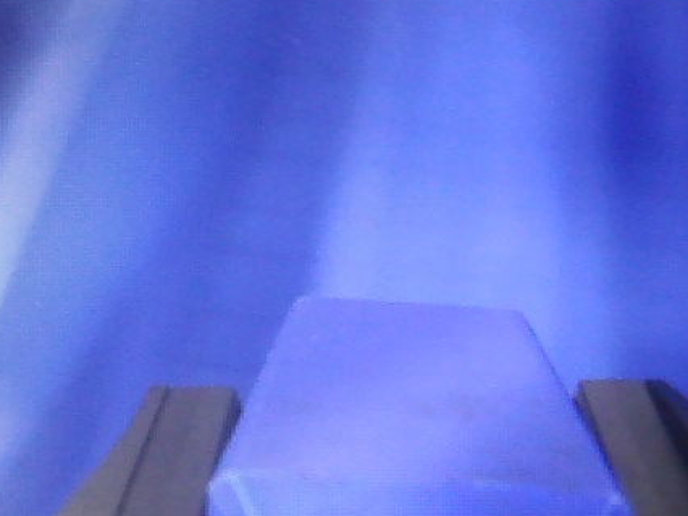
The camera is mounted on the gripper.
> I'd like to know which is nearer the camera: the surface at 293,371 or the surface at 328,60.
The surface at 293,371.
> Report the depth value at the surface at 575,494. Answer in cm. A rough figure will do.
Approximately 8 cm.
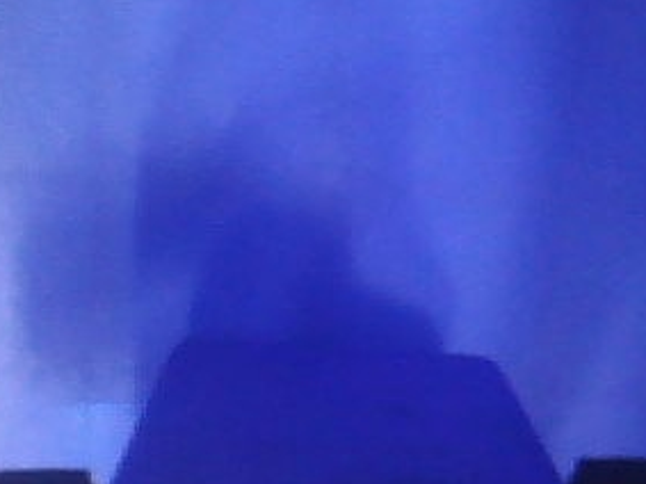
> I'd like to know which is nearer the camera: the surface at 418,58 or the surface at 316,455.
The surface at 316,455.
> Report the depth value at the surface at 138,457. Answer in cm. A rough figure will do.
Approximately 10 cm.
